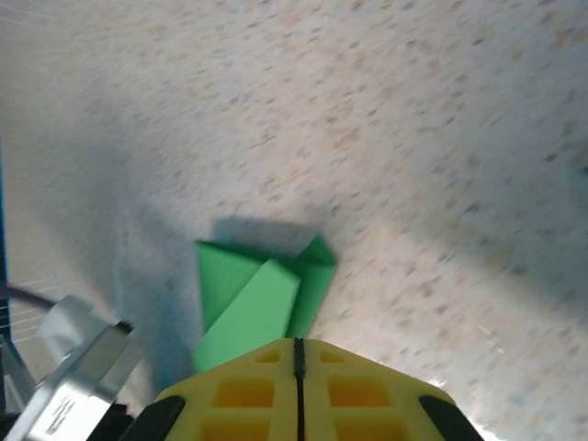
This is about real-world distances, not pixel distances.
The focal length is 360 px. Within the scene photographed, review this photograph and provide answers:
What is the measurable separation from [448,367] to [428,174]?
0.212ft

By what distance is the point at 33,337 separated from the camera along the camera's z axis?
48.5 centimetres

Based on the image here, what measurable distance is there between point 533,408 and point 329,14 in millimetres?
148

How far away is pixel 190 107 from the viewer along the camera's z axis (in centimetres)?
19.8

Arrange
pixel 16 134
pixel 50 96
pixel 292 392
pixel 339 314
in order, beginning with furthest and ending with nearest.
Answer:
pixel 16 134
pixel 50 96
pixel 339 314
pixel 292 392

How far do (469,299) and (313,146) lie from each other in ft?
0.261

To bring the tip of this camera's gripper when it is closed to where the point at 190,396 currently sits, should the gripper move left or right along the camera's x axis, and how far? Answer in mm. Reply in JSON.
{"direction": "left", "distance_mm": 20}

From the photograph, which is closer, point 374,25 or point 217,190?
point 374,25

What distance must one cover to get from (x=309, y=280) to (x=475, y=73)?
8.9cm

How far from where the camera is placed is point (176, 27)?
199 millimetres

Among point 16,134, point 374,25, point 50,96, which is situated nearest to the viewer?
point 374,25

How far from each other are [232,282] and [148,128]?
130 mm

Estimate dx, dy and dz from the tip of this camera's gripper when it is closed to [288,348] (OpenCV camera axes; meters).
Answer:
(-0.003, -0.006, -0.010)

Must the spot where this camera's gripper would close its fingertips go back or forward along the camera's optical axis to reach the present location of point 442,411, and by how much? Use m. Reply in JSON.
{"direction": "back", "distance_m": 0.036}

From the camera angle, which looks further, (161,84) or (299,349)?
(161,84)

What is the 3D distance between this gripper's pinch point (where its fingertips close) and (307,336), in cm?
6.7

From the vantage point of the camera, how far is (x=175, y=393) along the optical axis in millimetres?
64

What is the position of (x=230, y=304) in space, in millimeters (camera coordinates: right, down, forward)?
(-29, 36, 160)

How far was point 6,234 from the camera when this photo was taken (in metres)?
0.528

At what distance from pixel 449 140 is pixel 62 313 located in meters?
0.194

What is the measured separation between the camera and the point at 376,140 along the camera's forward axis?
128 mm

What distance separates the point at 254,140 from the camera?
16.7 centimetres

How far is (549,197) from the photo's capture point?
96 millimetres

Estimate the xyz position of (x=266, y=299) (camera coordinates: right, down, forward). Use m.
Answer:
(-0.011, 0.029, 0.137)

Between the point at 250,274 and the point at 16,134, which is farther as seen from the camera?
the point at 16,134

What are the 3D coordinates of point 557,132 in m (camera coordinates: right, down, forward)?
(0.069, -0.024, 0.094)

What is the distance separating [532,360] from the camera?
0.102 m
